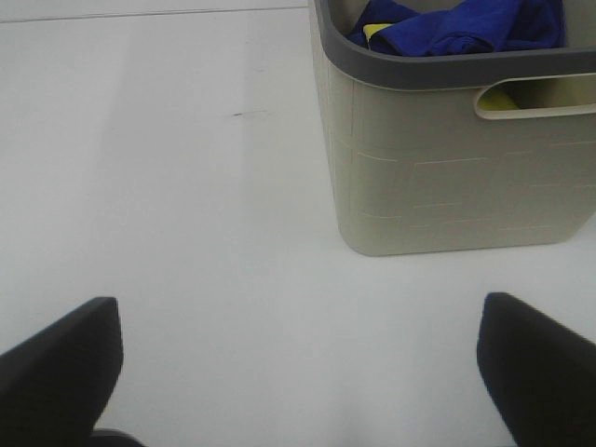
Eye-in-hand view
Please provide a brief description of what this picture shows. The picture shows a beige container with a dark rim holding blue fabric, standing on a pale surface, with the dark fingers of a gripper visible at the lower edges.
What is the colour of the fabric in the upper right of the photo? Dark blue
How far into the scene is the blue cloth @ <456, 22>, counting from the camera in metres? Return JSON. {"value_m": 0.417}
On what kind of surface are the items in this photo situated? They are on a smooth, plain white or pale grey surface.
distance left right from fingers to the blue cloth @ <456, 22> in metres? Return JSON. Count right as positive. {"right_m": 0.148}
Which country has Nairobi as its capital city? Nairobi is the capital city of Kenya.
